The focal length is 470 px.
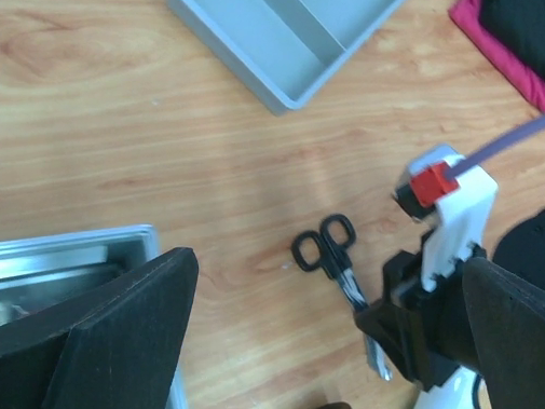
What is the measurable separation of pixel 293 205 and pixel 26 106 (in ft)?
0.673

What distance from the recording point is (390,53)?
480mm

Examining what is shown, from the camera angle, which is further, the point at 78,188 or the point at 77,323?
the point at 78,188

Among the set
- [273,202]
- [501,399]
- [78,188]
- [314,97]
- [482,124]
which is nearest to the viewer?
[501,399]

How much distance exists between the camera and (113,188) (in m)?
0.347

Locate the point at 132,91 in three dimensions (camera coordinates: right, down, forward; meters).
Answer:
(-0.105, -0.086, 0.368)

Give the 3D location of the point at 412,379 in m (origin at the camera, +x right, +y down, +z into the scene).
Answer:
(0.099, 0.124, 0.319)

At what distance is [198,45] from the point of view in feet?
1.306

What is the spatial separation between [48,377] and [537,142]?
601 millimetres

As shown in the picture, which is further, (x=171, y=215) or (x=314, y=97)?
(x=314, y=97)

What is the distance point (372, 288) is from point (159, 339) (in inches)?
12.14

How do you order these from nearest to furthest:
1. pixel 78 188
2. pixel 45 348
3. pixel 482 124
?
1. pixel 45 348
2. pixel 78 188
3. pixel 482 124

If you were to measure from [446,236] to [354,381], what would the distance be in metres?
0.178

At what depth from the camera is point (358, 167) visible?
1.417 ft

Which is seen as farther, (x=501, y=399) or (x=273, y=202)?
(x=273, y=202)

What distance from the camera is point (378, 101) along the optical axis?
0.459m

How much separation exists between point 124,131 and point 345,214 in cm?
19.3

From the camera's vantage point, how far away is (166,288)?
129mm

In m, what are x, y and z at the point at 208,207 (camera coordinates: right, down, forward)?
(-0.048, 0.003, 0.370)

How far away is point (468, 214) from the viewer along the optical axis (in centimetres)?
25.6

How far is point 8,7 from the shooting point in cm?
34.9

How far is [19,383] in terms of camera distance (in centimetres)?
7.2

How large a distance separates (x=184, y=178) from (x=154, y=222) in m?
0.041
